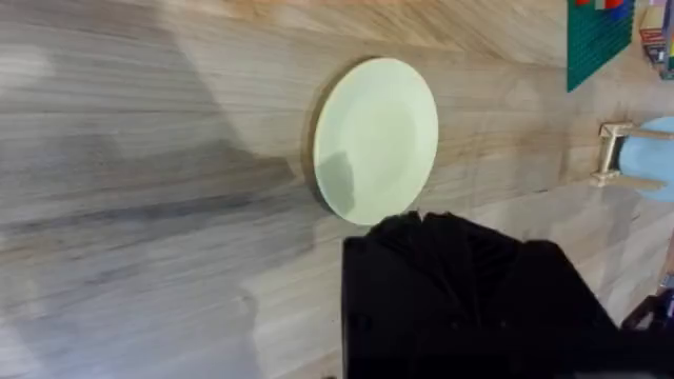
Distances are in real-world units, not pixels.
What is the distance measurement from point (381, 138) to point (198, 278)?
151 mm

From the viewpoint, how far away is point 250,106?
21.2cm

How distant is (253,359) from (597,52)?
489mm

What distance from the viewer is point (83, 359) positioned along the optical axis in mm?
191

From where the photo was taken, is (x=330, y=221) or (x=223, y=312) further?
(x=330, y=221)

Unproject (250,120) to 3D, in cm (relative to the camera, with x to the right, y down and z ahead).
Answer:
(-4.7, -4.1, 21.3)

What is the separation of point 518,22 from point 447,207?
0.178m

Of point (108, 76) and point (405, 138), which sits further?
point (405, 138)

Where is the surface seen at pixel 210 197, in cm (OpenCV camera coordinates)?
(-6.8, 0.2, 21.0)

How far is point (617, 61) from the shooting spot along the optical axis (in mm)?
491

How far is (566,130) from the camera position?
451mm

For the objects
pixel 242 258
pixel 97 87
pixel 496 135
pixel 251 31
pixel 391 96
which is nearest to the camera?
pixel 97 87

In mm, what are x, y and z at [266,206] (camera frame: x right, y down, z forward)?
(-41, 8, 233)

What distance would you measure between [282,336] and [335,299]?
0.047 m

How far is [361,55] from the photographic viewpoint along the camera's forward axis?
0.248 metres

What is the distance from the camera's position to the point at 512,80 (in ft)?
1.176

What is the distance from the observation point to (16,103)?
0.153 meters

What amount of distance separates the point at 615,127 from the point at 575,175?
0.279 feet

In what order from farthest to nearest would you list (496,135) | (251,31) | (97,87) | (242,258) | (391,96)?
(496,135)
(391,96)
(242,258)
(251,31)
(97,87)

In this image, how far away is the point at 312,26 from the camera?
0.223m

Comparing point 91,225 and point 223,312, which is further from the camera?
point 223,312

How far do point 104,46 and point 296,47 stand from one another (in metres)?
0.097

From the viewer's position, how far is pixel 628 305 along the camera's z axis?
0.830m
